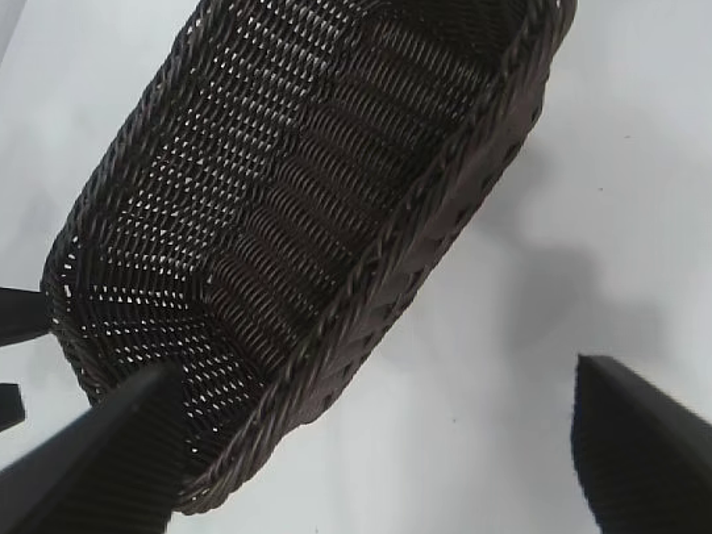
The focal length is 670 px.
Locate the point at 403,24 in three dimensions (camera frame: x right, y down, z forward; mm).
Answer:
(25, -126, 347)

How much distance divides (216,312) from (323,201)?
8.5 cm

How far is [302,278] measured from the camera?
346 millimetres

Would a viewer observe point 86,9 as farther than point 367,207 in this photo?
Yes

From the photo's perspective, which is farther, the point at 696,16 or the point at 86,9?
the point at 86,9

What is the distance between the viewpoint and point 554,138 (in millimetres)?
296

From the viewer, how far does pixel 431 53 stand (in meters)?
0.336

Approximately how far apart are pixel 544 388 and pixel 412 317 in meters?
0.067

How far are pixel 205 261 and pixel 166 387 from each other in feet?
0.889

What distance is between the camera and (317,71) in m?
0.361

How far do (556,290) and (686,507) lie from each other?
203 millimetres

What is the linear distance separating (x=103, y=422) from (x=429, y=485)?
8.58 inches

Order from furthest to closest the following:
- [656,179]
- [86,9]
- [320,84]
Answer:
[86,9]
[320,84]
[656,179]

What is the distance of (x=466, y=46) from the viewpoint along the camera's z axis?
319 mm

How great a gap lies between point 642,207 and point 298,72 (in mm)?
187

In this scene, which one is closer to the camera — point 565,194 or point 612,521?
point 612,521

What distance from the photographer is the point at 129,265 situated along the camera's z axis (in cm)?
36.2

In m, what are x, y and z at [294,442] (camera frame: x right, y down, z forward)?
(-0.030, 0.084, 0.330)

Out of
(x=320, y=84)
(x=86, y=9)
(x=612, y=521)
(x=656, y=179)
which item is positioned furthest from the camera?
(x=86, y=9)

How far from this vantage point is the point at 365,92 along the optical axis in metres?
0.352

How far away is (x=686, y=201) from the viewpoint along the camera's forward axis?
263 millimetres

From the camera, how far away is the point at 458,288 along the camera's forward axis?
0.304 meters

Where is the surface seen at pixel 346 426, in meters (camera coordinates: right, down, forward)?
(-0.004, 0.074, 0.318)
